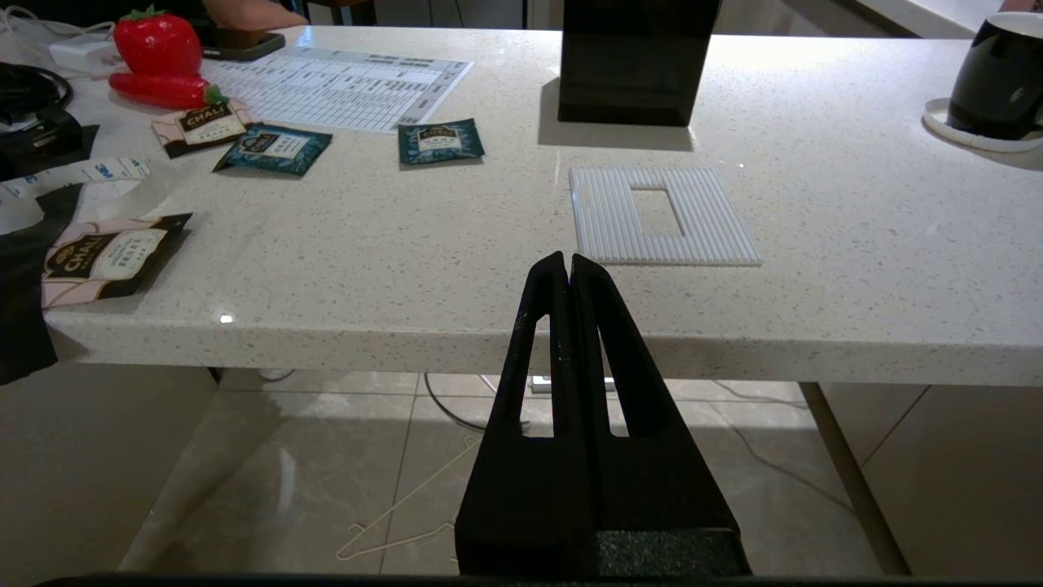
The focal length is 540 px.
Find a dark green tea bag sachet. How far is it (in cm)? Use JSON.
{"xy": [433, 143], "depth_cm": 48.7}
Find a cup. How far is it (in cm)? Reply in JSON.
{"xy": [997, 90], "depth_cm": 48.7}
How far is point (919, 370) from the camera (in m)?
0.335
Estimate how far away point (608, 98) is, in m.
0.521
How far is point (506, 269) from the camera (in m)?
0.364
